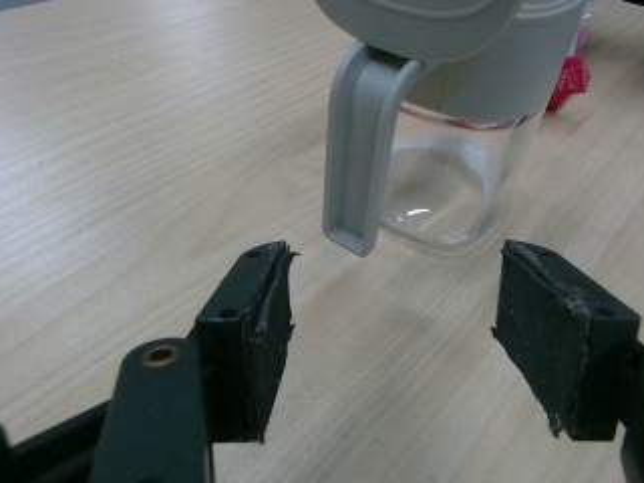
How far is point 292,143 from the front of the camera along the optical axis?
25.3 centimetres

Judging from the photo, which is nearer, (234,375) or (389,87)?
(234,375)

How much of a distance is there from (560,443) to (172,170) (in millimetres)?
214

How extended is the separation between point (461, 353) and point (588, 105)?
0.757 ft

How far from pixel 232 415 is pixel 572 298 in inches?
2.42

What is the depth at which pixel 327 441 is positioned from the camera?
0.462 ft

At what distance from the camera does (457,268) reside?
18.9cm

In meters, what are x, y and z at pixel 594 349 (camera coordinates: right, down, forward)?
(0.044, 0.017, 0.066)

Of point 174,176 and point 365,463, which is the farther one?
point 174,176

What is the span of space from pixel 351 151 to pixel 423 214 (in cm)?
8.4

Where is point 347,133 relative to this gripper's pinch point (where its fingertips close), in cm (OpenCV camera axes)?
(-1.2, -4.1, 2.5)

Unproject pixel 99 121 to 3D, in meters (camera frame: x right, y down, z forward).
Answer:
(-0.130, -0.071, 0.268)

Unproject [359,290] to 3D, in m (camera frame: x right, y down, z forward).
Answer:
(0.016, 0.021, 0.182)

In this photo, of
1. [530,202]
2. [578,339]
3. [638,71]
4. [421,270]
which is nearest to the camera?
[578,339]

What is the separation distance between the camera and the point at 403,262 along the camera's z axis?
0.192 metres

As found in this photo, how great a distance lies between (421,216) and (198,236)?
10.5 cm

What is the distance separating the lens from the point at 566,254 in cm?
19.4

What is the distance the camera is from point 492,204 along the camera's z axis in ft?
0.700

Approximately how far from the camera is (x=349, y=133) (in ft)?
0.450

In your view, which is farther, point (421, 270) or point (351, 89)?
point (421, 270)

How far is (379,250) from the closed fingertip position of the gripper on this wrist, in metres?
0.085

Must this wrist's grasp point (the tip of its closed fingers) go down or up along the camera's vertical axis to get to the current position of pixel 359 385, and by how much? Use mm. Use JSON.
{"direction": "down", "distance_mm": 43}

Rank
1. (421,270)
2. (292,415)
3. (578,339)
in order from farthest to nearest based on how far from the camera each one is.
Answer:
(421,270) > (292,415) > (578,339)

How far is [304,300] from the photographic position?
0.179 metres

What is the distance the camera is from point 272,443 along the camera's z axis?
0.463 feet

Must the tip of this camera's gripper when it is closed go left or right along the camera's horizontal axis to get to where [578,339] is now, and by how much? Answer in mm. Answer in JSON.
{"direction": "right", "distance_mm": 23}

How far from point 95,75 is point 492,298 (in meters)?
0.291
